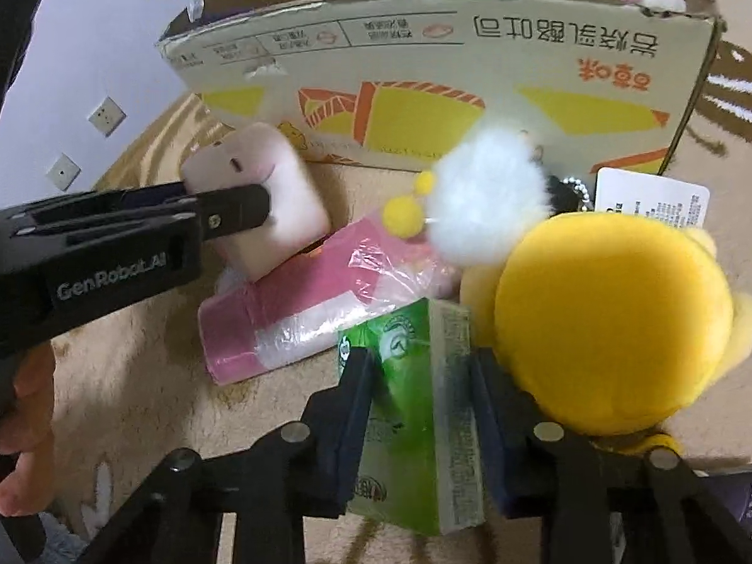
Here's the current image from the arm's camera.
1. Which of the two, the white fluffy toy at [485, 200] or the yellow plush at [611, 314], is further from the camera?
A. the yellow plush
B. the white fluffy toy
B. the white fluffy toy
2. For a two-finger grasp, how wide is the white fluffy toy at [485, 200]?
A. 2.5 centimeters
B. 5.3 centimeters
B. 5.3 centimeters
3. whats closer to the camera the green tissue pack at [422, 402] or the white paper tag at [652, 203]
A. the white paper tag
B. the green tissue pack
B. the green tissue pack
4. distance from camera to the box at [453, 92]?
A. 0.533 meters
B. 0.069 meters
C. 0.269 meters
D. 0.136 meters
D. 0.136 meters
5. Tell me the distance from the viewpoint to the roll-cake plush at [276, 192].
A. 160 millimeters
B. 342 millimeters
A. 160 millimeters
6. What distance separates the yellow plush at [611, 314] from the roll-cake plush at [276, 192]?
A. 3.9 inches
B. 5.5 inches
B. 5.5 inches
